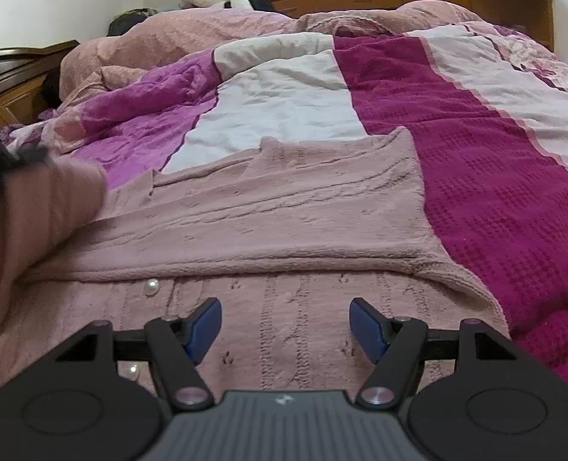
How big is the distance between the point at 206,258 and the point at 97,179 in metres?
0.163

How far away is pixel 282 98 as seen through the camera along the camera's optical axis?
0.524m

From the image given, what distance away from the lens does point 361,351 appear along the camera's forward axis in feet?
0.515

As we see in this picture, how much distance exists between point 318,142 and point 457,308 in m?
0.248

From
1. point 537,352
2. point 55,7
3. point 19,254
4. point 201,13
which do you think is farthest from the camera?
point 55,7

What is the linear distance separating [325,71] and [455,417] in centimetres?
62.5

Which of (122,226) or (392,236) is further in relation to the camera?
(122,226)

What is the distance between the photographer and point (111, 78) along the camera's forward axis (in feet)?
2.797

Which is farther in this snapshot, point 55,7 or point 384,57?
point 55,7

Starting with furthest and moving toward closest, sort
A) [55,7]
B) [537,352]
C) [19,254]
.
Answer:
[55,7] → [19,254] → [537,352]

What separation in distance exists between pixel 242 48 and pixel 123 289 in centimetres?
63.3

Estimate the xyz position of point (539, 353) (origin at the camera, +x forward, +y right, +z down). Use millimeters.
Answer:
(126, 144, 70)

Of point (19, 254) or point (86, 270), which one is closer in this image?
point (19, 254)

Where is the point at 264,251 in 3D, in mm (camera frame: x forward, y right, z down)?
(216, -13, 14)

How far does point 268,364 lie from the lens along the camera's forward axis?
0.165 m

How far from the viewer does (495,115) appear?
319 mm

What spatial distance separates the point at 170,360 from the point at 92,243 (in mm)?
285

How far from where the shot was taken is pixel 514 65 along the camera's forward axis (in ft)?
1.604

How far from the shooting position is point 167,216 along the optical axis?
0.304m

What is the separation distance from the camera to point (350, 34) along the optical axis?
26.20 inches

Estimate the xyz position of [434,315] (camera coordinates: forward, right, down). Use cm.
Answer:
(15.6, 8.2, 4.7)

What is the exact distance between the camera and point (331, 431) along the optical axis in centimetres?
4.7

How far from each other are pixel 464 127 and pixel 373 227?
199 mm
